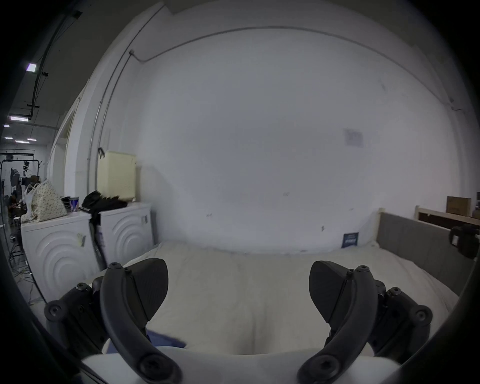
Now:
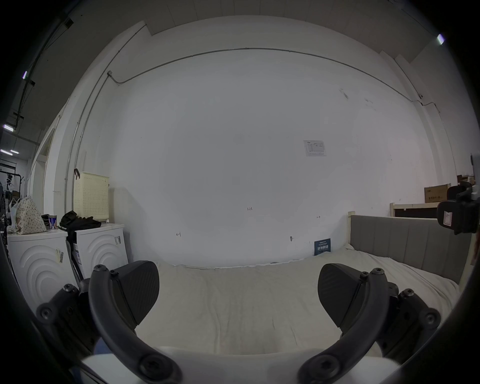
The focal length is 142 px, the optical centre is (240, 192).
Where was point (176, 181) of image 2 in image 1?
[210, 161]
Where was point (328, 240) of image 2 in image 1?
[357, 234]
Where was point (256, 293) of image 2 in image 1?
[290, 282]
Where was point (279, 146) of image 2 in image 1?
[319, 132]
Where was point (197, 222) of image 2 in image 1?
[230, 204]
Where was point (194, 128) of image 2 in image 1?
[230, 107]
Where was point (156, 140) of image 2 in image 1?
[188, 117]
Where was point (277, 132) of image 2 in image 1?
[317, 117]
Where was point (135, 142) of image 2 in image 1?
[165, 120]
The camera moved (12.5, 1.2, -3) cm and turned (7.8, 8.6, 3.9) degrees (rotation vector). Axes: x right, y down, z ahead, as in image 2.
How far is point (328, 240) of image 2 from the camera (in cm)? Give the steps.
Match in image 1: (357, 234)
Lens distortion: too large to triangulate
Depth by eye ≈ 110.3 cm
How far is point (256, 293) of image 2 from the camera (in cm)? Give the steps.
Match in image 1: (290, 282)
Lens distortion: too large to triangulate
Depth by eye ≈ 63.5 cm
